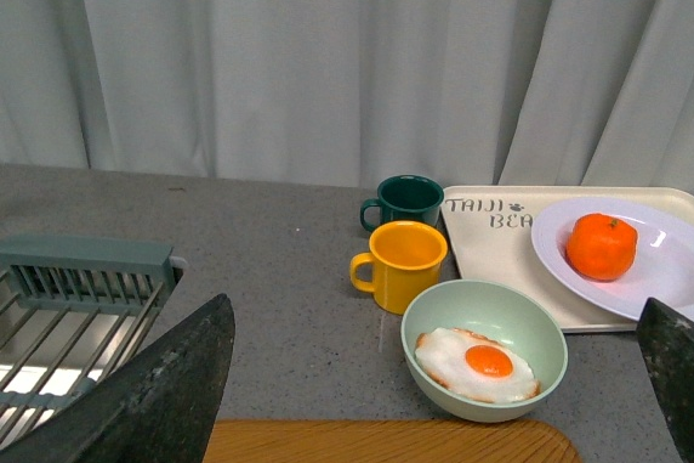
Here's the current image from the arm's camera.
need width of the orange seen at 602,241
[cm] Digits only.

7.1

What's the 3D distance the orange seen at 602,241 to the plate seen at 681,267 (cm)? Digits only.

14.3

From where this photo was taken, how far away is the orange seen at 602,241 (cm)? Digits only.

51.7

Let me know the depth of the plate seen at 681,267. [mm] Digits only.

580

